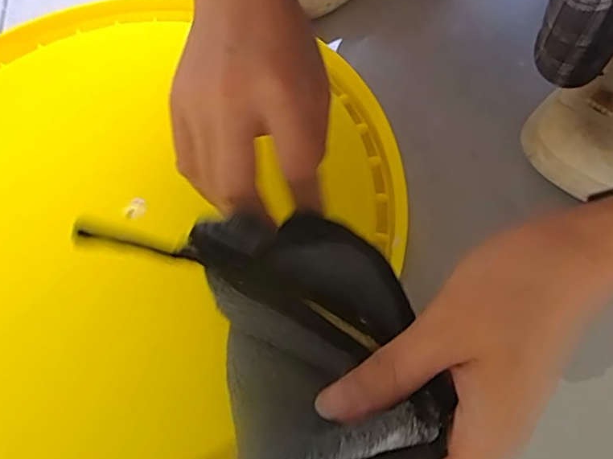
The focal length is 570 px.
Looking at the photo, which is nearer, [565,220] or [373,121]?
[565,220]

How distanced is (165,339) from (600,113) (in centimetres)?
29.8

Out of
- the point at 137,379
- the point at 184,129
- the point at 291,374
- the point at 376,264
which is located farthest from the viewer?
the point at 137,379

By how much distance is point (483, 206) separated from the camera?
363 millimetres

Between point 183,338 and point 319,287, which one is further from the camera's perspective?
point 183,338

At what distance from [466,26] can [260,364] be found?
1.062 feet

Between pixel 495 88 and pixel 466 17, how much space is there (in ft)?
0.230

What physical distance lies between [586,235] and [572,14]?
0.335 ft

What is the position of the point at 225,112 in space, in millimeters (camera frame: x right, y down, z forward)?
(-33, -52, 251)

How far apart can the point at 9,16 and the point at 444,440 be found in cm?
44.4

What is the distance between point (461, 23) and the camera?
418 millimetres

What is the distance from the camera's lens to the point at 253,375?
20.6 centimetres

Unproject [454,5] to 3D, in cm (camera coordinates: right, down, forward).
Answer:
(11.9, -18.0, 42.4)

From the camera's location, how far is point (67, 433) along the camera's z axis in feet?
1.147

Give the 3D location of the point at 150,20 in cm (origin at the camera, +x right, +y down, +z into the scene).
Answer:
(-10.9, -15.5, 42.9)

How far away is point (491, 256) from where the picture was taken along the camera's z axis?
190 mm

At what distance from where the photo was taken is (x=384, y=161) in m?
0.371

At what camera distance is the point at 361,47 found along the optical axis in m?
0.419

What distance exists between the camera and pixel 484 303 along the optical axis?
182 millimetres

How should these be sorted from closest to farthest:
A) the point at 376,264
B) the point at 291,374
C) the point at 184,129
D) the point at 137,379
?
the point at 291,374 < the point at 376,264 < the point at 184,129 < the point at 137,379

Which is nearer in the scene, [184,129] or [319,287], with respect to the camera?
[319,287]

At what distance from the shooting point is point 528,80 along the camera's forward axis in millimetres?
388

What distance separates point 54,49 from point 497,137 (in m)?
0.319
